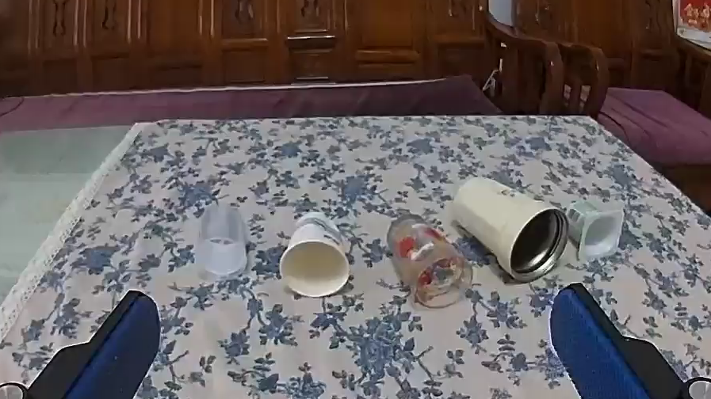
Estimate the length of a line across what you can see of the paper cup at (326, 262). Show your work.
True size ≈ 7.3 cm
Opposite edges: (288, 244), (350, 274)
Size in pixels = √((350 − 288)² + (274 − 244)²) = 69 px
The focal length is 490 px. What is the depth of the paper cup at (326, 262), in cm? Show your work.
Distance from the camera = focal length × true size / size in pixels = 490 × 7.3 / 69 = 51.8 cm
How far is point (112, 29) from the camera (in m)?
1.525
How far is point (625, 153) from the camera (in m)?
0.844
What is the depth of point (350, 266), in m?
0.557
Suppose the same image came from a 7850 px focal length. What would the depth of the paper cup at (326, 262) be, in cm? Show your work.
Distance from the camera = focal length × true size / size in pixels = 7850 × 7.3 / 69 = 830.5 cm
